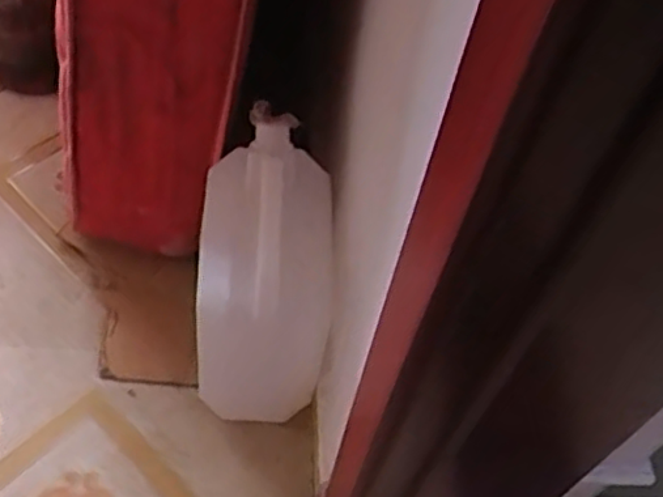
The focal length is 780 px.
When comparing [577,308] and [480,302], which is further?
[480,302]

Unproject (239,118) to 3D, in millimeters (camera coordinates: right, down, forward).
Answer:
(-108, -153, 912)

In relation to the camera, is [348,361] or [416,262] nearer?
[416,262]

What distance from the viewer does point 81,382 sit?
105.6 cm

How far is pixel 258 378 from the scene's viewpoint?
104.5cm

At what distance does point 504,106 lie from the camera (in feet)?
2.302

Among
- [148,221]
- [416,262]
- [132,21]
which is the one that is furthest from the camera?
[148,221]

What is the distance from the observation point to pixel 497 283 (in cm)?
58.7

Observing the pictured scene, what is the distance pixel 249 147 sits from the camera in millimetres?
910

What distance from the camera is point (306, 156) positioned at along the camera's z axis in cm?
94.3

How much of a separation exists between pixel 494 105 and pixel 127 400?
0.649m

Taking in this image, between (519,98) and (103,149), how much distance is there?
531 mm

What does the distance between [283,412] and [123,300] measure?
31.5 centimetres

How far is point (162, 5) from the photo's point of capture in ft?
2.613

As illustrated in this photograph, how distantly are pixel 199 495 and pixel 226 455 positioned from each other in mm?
60

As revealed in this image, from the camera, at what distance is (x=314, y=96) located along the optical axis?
1.132 metres

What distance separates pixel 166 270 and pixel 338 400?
336 mm

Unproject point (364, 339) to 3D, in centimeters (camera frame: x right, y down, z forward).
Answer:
(3.9, 11.0, 94.0)

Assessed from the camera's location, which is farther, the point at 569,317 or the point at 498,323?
the point at 498,323

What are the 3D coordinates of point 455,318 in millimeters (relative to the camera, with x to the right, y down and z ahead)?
(103, 58, 650)

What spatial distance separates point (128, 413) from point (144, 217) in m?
0.267

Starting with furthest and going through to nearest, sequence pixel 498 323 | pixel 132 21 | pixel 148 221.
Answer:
pixel 148 221, pixel 132 21, pixel 498 323

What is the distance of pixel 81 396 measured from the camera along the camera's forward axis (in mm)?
1045
